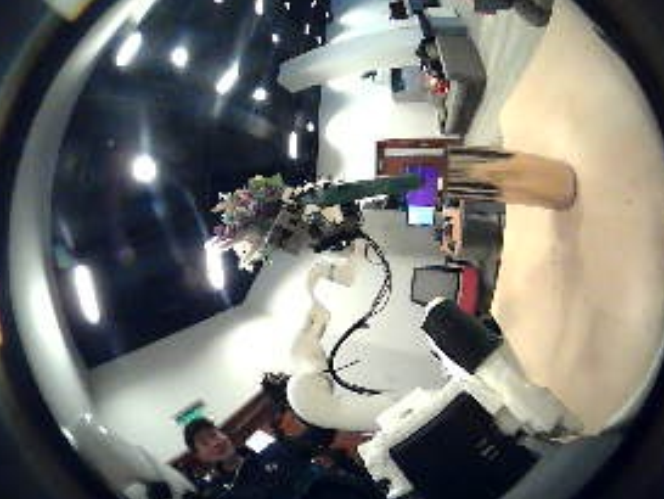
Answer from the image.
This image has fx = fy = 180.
lens-to-point (x=370, y=186) distance: 0.37 m
point (x=409, y=290) depth (from camera): 2.20 m
depth of point (x=276, y=320): 2.53 m
Distance (point (x=310, y=203), point (x=370, y=186)): 0.13 m
measured distance point (x=259, y=232) to point (x=276, y=320): 2.47 m
point (x=385, y=315) depth from viewpoint: 2.08 m
